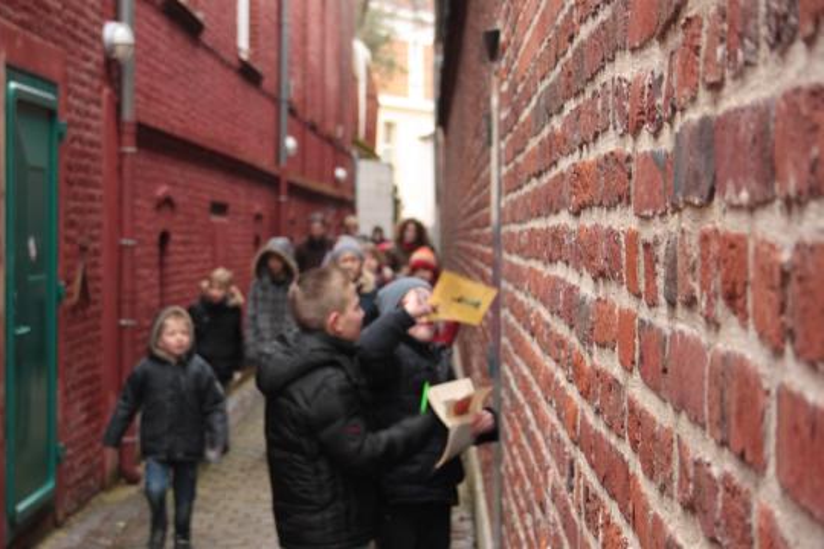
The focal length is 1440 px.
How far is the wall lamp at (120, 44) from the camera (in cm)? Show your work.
Endpoints: (119, 21), (119, 62)
Actual span ≈ 28.4 cm
Span in pixels = 62 - 21 = 41 px
Depth = focal length · actual span / span in pixels = 1440 · 28.4 / 41 = 997.5 cm
